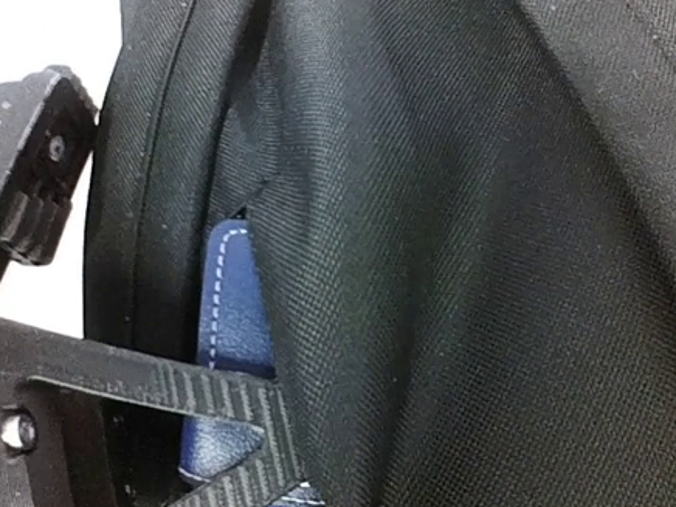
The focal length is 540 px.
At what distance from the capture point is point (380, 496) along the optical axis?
0.325ft

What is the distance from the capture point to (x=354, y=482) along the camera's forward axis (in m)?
0.098

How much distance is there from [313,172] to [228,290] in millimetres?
33

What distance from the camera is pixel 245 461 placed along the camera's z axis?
0.106m

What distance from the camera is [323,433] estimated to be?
0.335 feet

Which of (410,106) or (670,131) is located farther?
(410,106)

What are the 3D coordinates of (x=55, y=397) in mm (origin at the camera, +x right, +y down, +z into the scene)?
(-62, 31, 102)

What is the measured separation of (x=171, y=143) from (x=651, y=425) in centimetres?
12.7

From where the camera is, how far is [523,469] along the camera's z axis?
98mm

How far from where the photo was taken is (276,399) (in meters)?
0.111

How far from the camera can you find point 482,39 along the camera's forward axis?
12.0 cm

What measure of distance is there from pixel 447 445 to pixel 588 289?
0.043 meters

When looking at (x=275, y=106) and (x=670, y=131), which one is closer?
(x=670, y=131)

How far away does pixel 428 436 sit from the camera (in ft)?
0.338

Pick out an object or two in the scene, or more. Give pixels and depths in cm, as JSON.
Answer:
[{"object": "wallet", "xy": [230, 335], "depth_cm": 12.0}]

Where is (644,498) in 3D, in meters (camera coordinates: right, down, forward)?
(0.061, 0.050, 0.088)

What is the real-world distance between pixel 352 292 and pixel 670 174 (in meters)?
0.072
